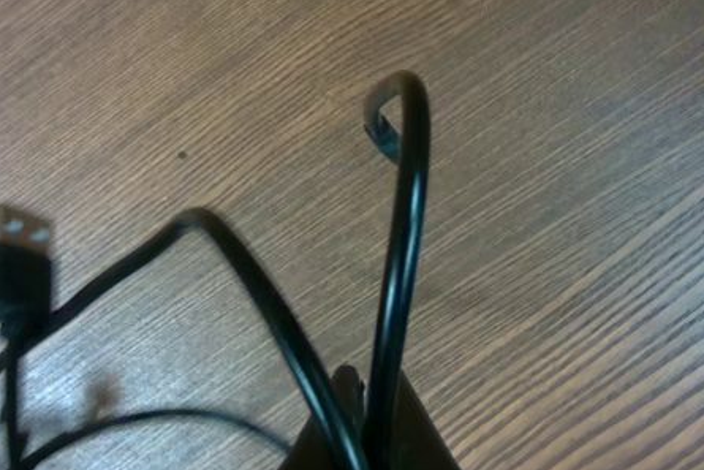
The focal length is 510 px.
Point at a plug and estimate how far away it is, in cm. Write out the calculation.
Position in the image: (18, 268)
Edge pixels: (10, 336), (25, 210)
Size in pixels = √((25 - 10)² + (336 - 210)²) = 127 px
Physical size ≈ 5.7 cm
Depth = focal length · physical size / size in pixels = 510 · 5.7 / 127 = 22.9 cm
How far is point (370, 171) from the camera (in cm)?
22.8
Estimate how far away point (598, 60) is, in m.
0.227
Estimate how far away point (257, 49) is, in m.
0.237
